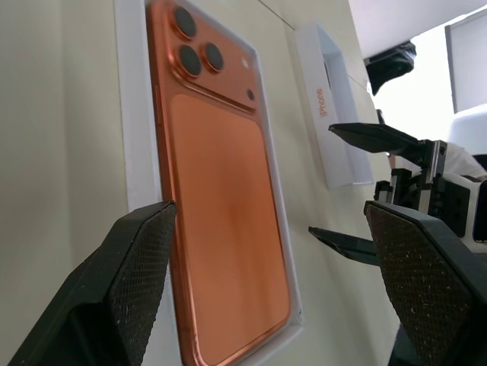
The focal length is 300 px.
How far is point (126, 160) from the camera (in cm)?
12.7
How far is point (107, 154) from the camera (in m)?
0.12
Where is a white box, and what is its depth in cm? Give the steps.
Pixel: (345, 163)
Edge pixels: (313, 24), (351, 185)
Apparent size = sqrt((351 - 313)**2 + (185 - 24)**2) = 165 px
Physical size ~ 18.7 cm
Depth = focal length * physical size / apparent size = 300 * 18.7 / 165 = 34.0 cm
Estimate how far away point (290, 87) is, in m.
0.30
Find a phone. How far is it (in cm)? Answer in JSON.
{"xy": [232, 301], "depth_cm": 13.0}
